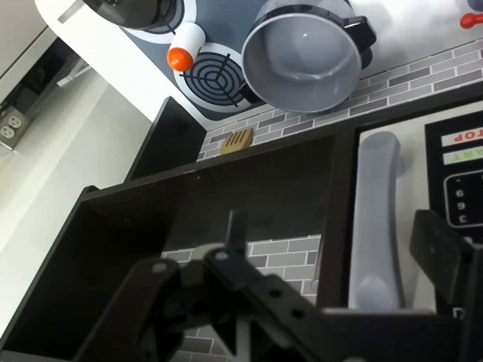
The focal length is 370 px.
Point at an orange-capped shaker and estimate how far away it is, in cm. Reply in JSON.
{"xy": [187, 42], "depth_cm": 42.2}
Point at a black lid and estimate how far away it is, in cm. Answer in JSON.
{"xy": [142, 16], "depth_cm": 42.5}
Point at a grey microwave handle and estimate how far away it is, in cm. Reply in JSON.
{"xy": [374, 277], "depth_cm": 14.6}
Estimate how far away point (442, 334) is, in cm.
8.9
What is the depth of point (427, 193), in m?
0.180
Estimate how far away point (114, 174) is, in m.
0.783
